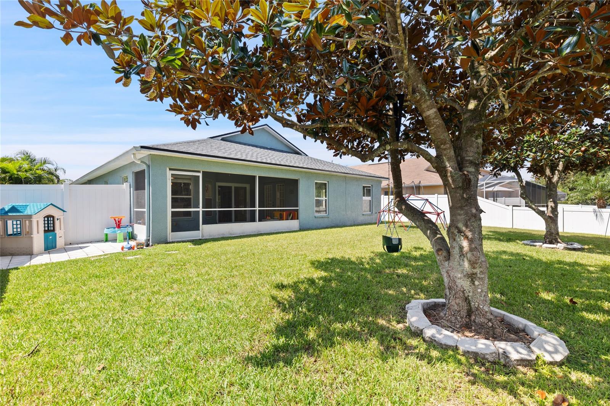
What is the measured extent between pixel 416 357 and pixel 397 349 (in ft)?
0.58

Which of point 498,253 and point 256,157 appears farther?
point 256,157

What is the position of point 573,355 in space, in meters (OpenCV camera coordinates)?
(2.51, 1.43, 2.48)

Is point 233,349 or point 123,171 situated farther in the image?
point 123,171

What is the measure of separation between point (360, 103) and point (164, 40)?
1912 millimetres

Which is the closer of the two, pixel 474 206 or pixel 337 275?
pixel 474 206

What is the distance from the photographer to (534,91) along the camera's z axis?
8.70 feet

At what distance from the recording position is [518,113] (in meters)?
3.18

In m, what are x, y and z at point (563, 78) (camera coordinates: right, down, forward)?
(2.57, -1.24, 2.63)

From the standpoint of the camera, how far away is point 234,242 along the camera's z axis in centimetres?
859

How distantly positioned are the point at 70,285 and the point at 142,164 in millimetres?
5176

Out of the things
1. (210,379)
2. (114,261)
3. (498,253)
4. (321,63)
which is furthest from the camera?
(498,253)

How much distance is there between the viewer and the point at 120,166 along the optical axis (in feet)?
34.7

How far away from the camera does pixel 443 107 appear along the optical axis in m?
3.72

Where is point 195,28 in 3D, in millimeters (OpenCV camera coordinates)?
(-824, -1315, 1990)

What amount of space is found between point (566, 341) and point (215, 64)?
439 cm

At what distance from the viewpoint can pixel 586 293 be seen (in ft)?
13.4

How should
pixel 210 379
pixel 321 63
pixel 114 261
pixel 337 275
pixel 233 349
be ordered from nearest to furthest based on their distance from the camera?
pixel 210 379 < pixel 233 349 < pixel 321 63 < pixel 337 275 < pixel 114 261

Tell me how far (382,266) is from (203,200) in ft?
26.5

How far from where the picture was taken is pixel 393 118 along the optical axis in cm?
325

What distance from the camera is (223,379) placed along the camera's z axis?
2.13 meters

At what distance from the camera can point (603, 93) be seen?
4.45 meters

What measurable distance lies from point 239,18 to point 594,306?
219 inches
